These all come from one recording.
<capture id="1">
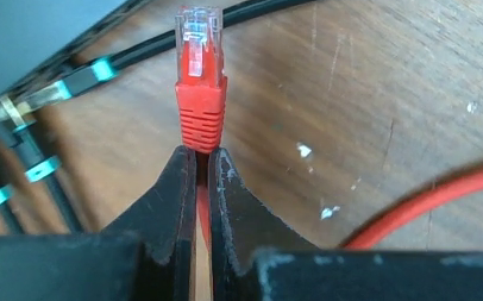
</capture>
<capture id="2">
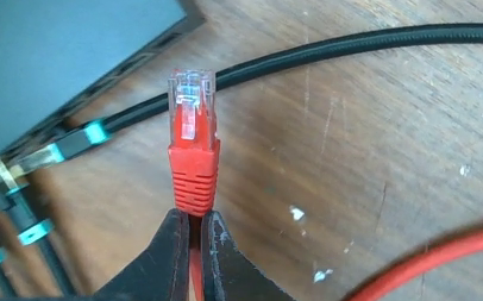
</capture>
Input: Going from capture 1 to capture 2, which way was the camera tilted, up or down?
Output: up
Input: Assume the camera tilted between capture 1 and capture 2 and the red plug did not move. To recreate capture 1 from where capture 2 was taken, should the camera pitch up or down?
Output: down
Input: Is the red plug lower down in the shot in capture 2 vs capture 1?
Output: yes
